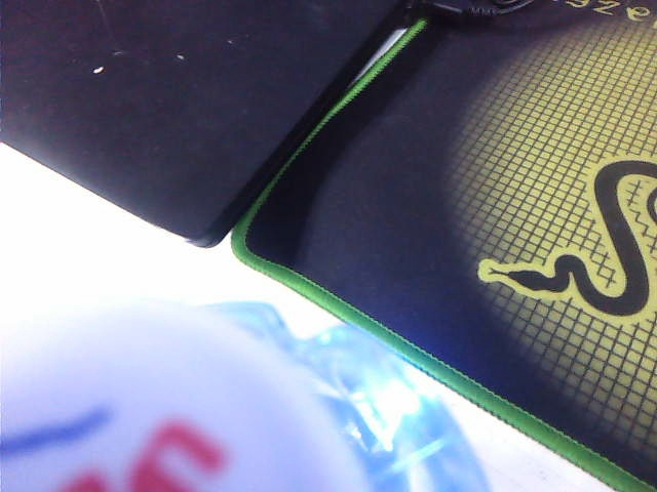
<question>Tell me the distance from the viewpoint to the spot at pixel (609, 206).
A) 0.040 m
B) 0.162 m
C) 0.081 m</question>
<answer>B</answer>
<question>Next: the spot at pixel (567, 41) or the spot at pixel (441, 418), which is closer to the camera?
A) the spot at pixel (567, 41)
B) the spot at pixel (441, 418)</question>
<answer>B</answer>
<question>Depth reading at the spot at pixel (452, 127)?
A) 0.188 m
B) 0.326 m</question>
<answer>A</answer>
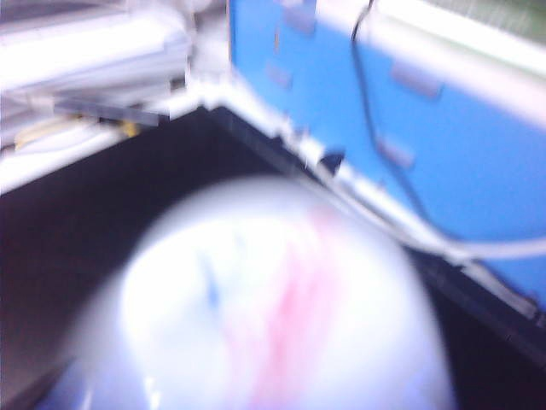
<question>Tell me the distance from the viewpoint to the spot at pixel (519, 338).
A) 0.752 m
B) 0.413 m
C) 0.226 m
D) 1.371 m</question>
<answer>C</answer>
<question>Next: the spot at pixel (241, 360) or the spot at pixel (439, 254), which is closer to the camera?
A) the spot at pixel (439, 254)
B) the spot at pixel (241, 360)</question>
<answer>B</answer>
<question>Depth reading at the spot at pixel (189, 14)?
A) 0.252 m
B) 1.217 m
C) 0.554 m</question>
<answer>C</answer>
